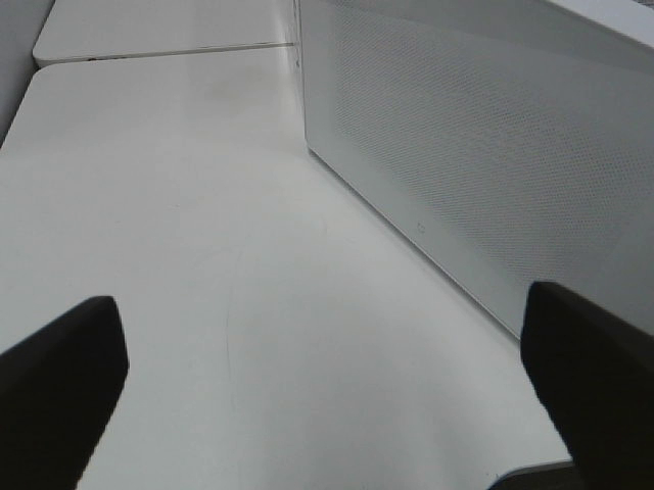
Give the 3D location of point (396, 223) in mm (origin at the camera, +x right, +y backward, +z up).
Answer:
(67, -469, 0)

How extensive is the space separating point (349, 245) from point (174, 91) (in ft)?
1.100

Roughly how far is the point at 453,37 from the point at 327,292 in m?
0.222

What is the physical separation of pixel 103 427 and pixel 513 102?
26.3 cm

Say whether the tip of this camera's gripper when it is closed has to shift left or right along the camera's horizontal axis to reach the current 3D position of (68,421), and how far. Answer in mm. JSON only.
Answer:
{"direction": "left", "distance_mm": 49}

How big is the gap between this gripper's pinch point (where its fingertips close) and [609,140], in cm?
20.5

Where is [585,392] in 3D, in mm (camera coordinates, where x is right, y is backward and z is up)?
(51, -99, -33)

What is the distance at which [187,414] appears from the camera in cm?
36.0

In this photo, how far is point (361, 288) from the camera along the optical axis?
42.9 cm

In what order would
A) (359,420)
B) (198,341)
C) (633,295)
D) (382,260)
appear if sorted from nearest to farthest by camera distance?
(633,295), (359,420), (198,341), (382,260)

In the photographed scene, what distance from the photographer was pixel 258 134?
0.577 metres

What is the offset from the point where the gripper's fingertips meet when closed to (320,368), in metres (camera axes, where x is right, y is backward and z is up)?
(-0.004, -0.260, -0.078)

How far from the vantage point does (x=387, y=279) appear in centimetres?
43.5

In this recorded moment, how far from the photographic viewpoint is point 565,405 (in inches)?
4.19

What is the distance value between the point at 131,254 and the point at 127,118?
0.216 meters

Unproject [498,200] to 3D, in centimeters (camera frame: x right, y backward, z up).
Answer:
(11.5, -33.8, 1.5)

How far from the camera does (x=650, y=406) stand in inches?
3.17

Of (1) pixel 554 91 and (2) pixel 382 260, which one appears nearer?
(1) pixel 554 91

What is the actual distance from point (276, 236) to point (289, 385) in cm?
14.7

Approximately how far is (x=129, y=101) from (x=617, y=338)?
2.081 feet

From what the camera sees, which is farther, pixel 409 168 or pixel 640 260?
pixel 409 168

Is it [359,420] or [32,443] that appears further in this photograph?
[359,420]

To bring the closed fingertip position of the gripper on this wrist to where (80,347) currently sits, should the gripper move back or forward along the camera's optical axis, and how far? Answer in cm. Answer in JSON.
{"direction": "back", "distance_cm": 2.0}

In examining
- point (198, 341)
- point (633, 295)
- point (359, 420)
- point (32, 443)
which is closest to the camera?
point (32, 443)

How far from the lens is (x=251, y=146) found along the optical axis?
0.562m

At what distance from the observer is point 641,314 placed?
28.1 centimetres

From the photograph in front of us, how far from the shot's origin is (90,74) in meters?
0.672
